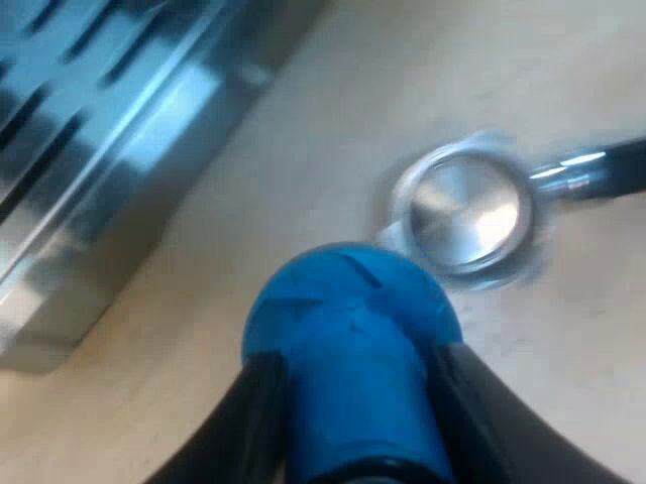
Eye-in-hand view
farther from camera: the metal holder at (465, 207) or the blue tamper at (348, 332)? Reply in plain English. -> The farther one is the metal holder.
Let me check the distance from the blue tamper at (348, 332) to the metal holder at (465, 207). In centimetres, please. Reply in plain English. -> About 17.1 cm.
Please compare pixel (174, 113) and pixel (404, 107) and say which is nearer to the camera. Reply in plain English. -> Looks like pixel (174, 113).
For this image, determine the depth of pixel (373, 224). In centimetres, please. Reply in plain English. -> Depth: 26.3 cm.
